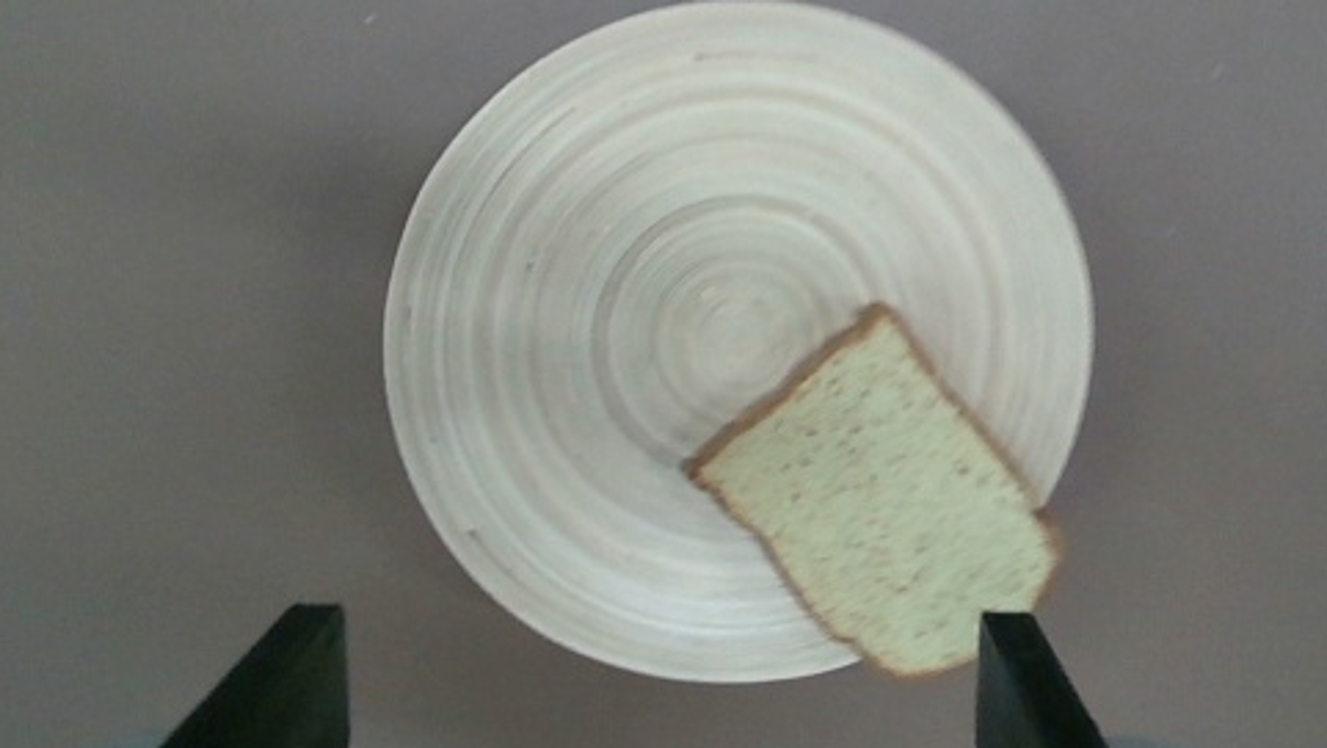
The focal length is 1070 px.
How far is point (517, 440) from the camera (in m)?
0.468
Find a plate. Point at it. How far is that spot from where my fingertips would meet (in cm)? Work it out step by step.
Where the fingertips would meet: at (666, 631), depth ≈ 16.4 cm
Plate: at (685, 200), depth ≈ 46.1 cm
Ahead = object depth - fingertip depth = 46.1 - 16.4 = 29.7 cm
Right of the fingertips ≈ -1.1 cm
Down from the fingertips ≈ -7.4 cm
Distance = √(ahead² + right² + down²) = √(29.7² + (-1.1)² + (-7.4)²) = 30.6 cm
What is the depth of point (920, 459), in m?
0.458
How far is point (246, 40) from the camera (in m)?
0.446
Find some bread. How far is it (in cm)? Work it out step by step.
Location: (886, 506)
Opposite edges: (795, 588), (980, 431)
Apparent span = √((980 - 795)² + (588 - 431)²) = 243 px
True span ≈ 10.6 cm
Distance = focal length × true span / apparent span = 1070 × 10.6 / 243 = 46.7 cm
